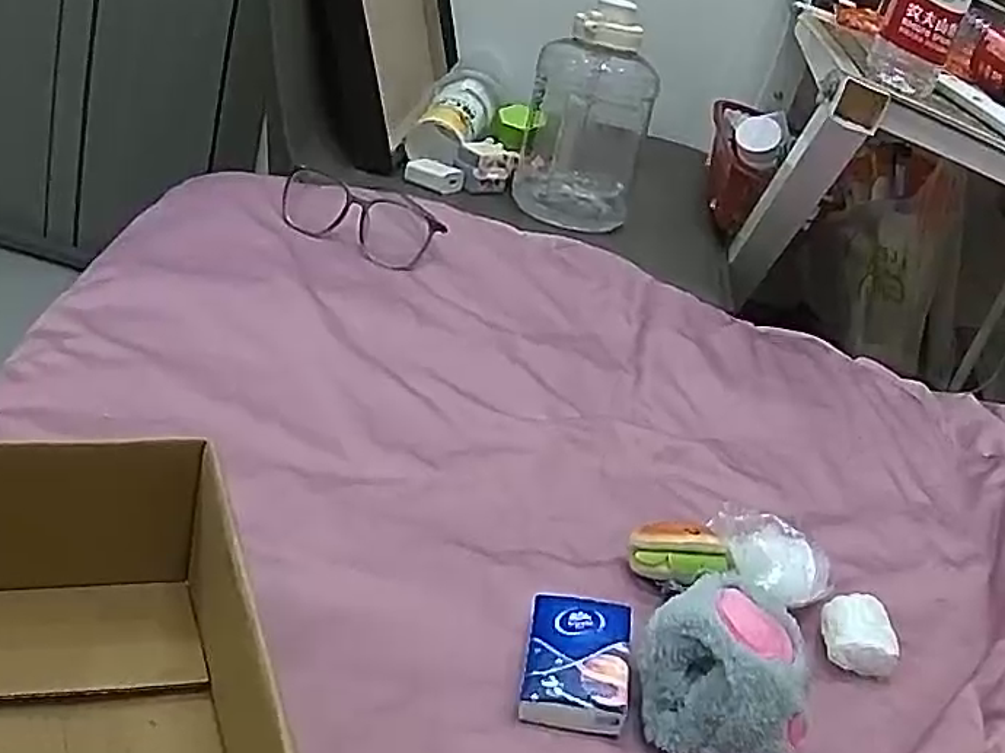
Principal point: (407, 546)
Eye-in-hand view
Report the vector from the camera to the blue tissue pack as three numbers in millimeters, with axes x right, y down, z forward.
(99, 60, 543)
